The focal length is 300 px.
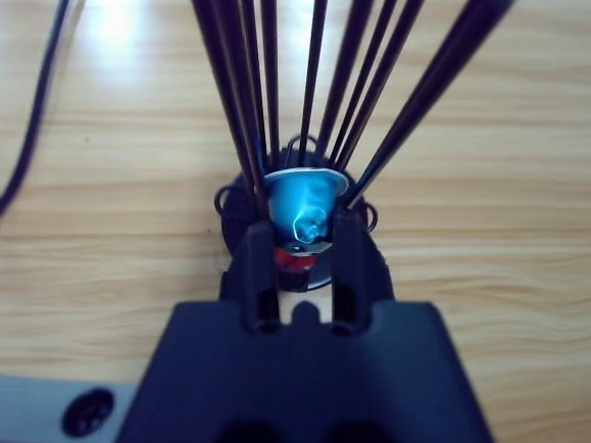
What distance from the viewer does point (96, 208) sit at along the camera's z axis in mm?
226

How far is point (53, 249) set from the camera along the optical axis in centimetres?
21.6

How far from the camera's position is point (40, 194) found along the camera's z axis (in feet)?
0.740

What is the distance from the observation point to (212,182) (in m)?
0.238

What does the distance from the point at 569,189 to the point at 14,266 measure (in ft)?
1.462

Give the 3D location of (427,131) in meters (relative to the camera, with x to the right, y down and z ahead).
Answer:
(0.115, -0.079, 0.264)

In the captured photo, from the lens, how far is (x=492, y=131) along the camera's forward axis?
0.883 ft

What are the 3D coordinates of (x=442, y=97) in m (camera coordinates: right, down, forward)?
(0.133, -0.112, 0.274)

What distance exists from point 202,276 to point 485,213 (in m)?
0.232

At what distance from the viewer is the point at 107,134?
24.1 cm

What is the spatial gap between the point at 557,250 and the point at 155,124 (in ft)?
1.136

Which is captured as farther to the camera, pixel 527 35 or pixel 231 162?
pixel 527 35

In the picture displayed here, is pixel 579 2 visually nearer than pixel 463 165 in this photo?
No

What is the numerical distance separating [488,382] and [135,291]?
26.4 centimetres

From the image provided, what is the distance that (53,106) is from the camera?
0.244 meters

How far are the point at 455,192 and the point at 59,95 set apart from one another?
0.331 m

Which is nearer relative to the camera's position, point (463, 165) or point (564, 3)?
point (463, 165)

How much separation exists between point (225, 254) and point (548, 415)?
0.885 ft

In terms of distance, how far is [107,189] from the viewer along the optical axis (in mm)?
230

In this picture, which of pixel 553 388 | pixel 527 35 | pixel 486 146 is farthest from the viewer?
pixel 527 35

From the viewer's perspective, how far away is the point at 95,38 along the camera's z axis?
10.32 inches

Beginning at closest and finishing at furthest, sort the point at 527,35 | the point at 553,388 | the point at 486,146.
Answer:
1. the point at 553,388
2. the point at 486,146
3. the point at 527,35

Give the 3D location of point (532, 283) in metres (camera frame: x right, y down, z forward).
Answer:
(0.191, 0.050, 0.237)
